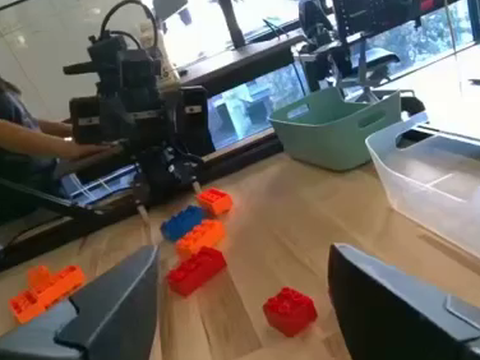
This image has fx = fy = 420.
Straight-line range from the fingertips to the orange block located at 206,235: 429 millimeters.
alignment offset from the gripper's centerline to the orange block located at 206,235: 16 millimeters to the left and 186 millimeters down.
